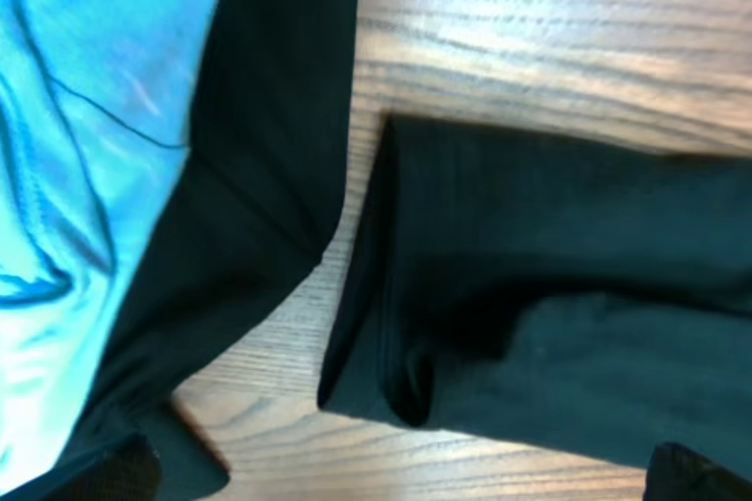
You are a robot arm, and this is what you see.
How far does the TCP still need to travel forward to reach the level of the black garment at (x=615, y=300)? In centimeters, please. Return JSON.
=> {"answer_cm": 12.1}
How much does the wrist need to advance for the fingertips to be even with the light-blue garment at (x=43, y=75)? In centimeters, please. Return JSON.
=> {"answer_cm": 9.2}
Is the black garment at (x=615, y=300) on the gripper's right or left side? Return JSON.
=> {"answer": "right"}
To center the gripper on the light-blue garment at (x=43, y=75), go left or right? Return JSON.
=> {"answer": "left"}
